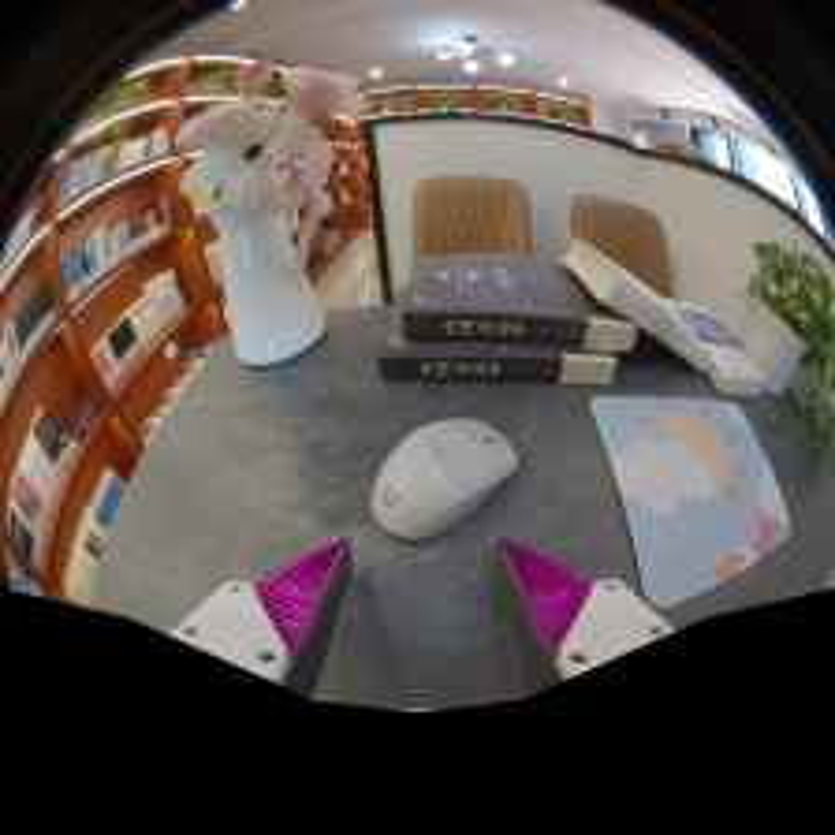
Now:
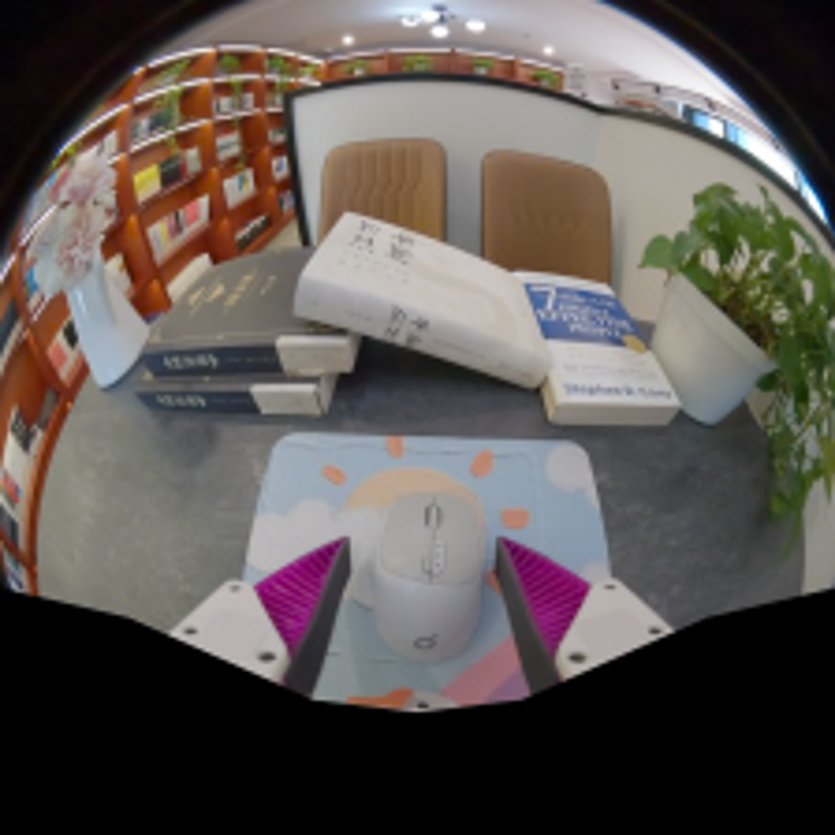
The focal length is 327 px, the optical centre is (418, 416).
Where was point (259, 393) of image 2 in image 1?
[568, 362]
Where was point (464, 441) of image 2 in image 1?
[692, 401]
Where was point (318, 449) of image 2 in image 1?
[623, 407]
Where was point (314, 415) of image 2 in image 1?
[605, 384]
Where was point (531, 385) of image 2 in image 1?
[703, 370]
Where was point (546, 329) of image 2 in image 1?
[698, 335]
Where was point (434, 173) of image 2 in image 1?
[518, 212]
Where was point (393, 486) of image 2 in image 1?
[677, 427]
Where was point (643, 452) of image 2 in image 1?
[757, 409]
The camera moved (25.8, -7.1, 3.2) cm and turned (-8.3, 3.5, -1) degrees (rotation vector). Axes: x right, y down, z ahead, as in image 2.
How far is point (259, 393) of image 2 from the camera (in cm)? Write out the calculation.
Same point in image 1: (568, 362)
Lens distortion: too large to triangulate
Estimated depth ≈ 24.8 cm
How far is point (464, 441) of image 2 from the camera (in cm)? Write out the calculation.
Same point in image 1: (692, 401)
Lens distortion: too large to triangulate
Estimated depth ≈ 24.8 cm
